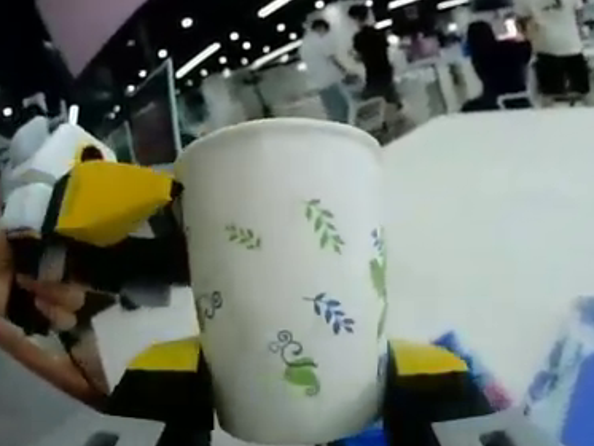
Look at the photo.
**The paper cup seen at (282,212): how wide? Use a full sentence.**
To grasp the paper cup seen at (282,212), the gripper must open about 5.2 centimetres.

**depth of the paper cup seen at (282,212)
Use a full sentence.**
From the viewpoint of this photo, the paper cup seen at (282,212) is 7.8 centimetres away.

